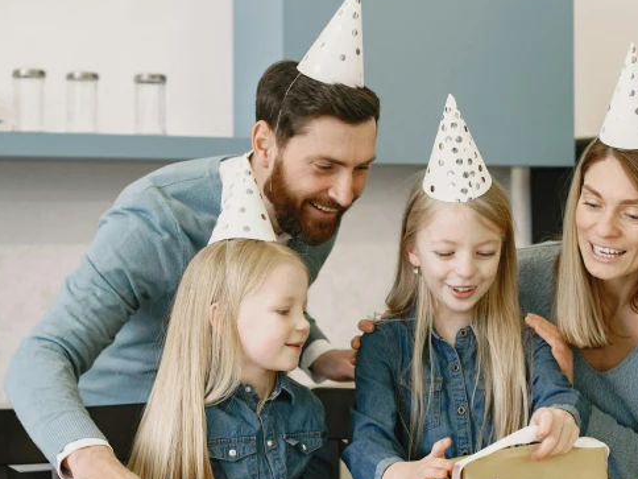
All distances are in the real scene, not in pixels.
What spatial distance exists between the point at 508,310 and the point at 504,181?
1.26 meters

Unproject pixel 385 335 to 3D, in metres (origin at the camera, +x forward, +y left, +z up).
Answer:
(1.73, -0.10, -0.14)

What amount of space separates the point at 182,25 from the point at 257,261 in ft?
3.89

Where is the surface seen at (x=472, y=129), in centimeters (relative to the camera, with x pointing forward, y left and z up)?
(255, -33, 24)

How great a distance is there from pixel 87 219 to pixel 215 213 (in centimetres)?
83

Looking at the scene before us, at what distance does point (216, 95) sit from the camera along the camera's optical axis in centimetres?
270

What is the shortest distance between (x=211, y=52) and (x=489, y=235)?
1.21 meters

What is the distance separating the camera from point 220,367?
161cm

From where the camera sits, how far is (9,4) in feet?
8.36

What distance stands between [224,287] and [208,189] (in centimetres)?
28

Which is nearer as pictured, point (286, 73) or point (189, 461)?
point (189, 461)

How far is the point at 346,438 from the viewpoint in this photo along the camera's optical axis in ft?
5.82

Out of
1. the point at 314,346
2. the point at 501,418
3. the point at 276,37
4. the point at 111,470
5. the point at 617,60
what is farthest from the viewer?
the point at 617,60

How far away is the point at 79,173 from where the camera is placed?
262 cm

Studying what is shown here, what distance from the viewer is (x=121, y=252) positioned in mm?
1733

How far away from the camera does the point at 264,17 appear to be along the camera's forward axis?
2.49 m

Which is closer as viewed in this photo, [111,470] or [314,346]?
[111,470]

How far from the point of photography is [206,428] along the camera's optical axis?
1561 millimetres

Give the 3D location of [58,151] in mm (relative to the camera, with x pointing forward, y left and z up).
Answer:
(2339, 516, 175)

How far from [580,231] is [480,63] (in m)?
0.93

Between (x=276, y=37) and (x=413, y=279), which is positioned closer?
(x=413, y=279)

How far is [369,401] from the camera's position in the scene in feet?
5.48

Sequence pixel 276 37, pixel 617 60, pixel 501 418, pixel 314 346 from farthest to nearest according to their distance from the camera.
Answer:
pixel 617 60 → pixel 276 37 → pixel 314 346 → pixel 501 418
